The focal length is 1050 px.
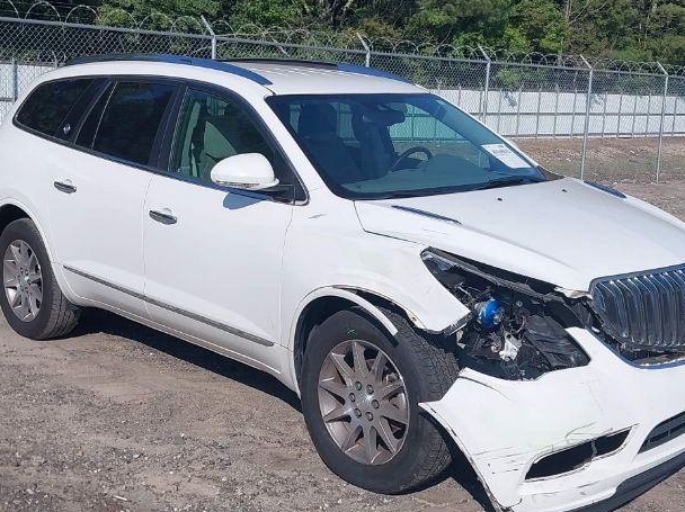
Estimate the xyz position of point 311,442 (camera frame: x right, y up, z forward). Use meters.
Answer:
(-0.15, -0.93, 5.24)

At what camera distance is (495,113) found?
27837 millimetres

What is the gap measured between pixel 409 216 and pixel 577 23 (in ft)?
160

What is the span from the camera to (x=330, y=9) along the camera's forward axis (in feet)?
112

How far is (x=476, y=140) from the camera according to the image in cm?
601

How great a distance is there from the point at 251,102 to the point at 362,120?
60 cm

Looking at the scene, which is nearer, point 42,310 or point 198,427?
point 198,427

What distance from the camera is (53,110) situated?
672 cm

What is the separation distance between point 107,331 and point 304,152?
275 cm

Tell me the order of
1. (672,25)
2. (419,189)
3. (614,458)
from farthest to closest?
(672,25), (419,189), (614,458)

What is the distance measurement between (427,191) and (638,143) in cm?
3092

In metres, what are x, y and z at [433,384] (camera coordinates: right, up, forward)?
(0.36, -0.51, 4.20)

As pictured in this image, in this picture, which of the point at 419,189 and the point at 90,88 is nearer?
the point at 419,189

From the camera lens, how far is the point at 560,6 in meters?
50.5

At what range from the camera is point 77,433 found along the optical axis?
17.4ft

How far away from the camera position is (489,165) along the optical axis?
5719 mm

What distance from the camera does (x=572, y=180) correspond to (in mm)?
5769

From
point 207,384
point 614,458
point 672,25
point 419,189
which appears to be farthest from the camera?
point 672,25

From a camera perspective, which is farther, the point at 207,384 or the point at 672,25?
the point at 672,25

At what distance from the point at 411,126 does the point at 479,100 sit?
22394 mm

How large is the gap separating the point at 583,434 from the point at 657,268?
0.88m

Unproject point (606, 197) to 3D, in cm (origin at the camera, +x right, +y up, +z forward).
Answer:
(137, 30, 545)

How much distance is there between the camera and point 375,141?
549 cm
